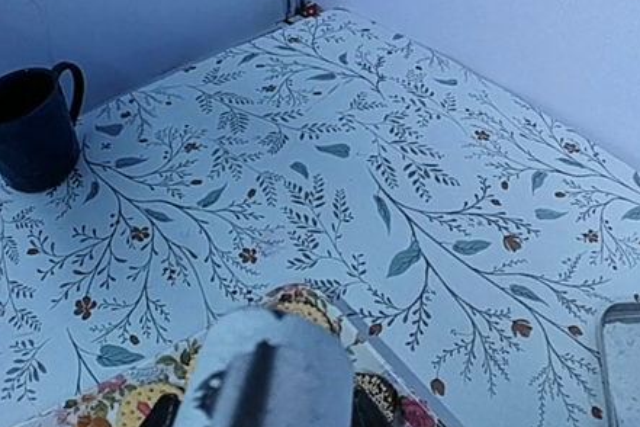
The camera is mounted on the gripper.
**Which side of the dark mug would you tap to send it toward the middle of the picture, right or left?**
left

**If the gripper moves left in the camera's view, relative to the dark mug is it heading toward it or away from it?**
toward it

